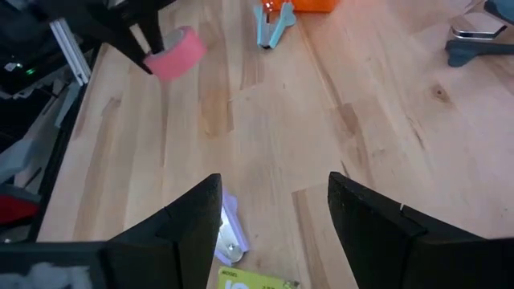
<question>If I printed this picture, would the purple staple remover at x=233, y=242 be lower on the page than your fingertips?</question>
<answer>yes</answer>
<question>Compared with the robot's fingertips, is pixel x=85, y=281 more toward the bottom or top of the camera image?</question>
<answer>bottom</answer>
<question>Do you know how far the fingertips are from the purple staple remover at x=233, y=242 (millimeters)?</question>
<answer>105</answer>
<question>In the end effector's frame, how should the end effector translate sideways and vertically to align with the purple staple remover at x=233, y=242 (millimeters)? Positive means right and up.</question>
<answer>-27, -81</answer>
